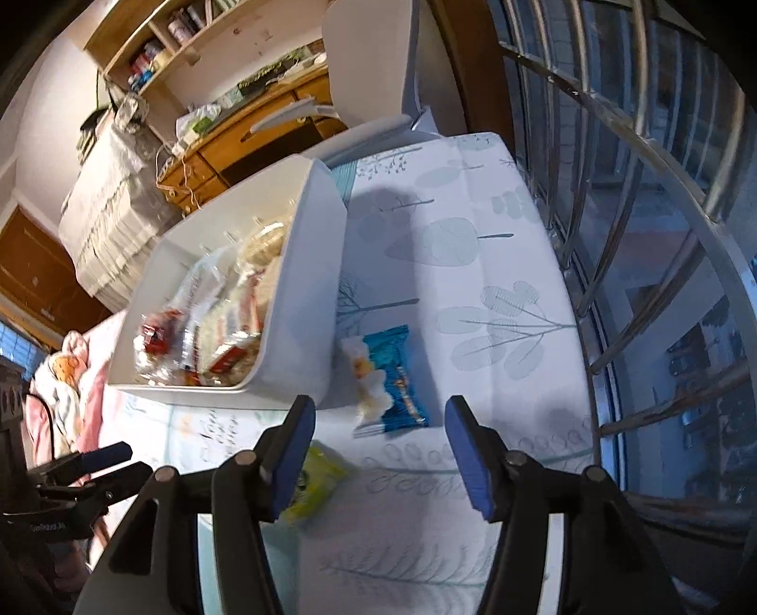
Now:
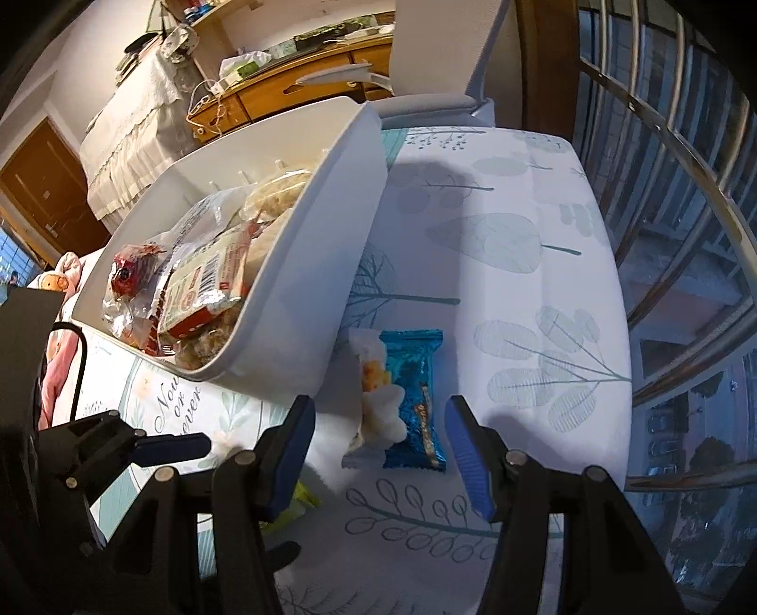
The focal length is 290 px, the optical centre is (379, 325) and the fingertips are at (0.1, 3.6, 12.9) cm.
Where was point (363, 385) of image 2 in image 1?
[356, 375]
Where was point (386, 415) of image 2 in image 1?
[375, 392]
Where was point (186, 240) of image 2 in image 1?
[197, 299]
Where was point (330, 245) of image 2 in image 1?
[312, 282]
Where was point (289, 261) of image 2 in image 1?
[287, 299]
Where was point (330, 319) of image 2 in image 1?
[326, 335]
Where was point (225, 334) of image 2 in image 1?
[252, 362]
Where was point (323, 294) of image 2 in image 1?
[315, 319]
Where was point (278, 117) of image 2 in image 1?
[247, 182]
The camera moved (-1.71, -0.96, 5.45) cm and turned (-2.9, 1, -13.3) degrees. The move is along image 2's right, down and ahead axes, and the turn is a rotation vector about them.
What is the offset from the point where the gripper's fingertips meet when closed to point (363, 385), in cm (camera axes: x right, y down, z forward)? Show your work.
Same point in image 1: (356, 375)
Lens distortion: small
With the camera's turn undone = (356, 375) rotated by (2.9, -1, 13.3) degrees = (342, 353)
Disparity in y = 353 - 385 = -32 px
Pixels from centre = 353 - 325 = 28 px
Depth = (focal length · move down - pixels from centre · move ahead) / disparity = (290 · (-0.96) - 28 · 5.45) / (-32) = (-278.4 - 152.6) / (-32) = -431 / (-32) = 13.5 cm
Right of the camera = (x - centre x) · depth / focal length = (363 - 379) · 13.5 / 290 = -0.7 cm
Down from the camera = (y - centre y) · depth / focal length = (385 - 325) · 13.5 / 290 = 2.8 cm
From the fingertips = (right, down, depth) - fingertips = (-0.7, 2.8, 13.5) - (0.1, 3.6, 12.9) = (-0.8, -0.8, 0.6) cm
Between the fingers? maybe
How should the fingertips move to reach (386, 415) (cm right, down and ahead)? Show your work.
Same point in image 1: (375, 392)
Lens distortion: small
With the camera's turn undone = (375, 392) rotated by (2.9, -1, 13.3) degrees = (357, 374)
Disparity in y = 374 - 415 = -41 px
Pixels from centre = 374 - 325 = 49 px
Depth = (focal length · move down - pixels from centre · move ahead) / disparity = (290 · (-0.96) - 49 · 5.45) / (-41) = (-278.4 - 267.05) / (-41) = -545.45 / (-41) = 13.3 cm
Right of the camera ≈ 0.3 cm
Down from the camera ≈ 4.3 cm
From the fingertips = (right, down, depth) - fingertips = (0.3, 4.3, 13.3) - (0.1, 3.6, 12.9) = (0.2, 0.7, 0.4) cm
Between the fingers? yes
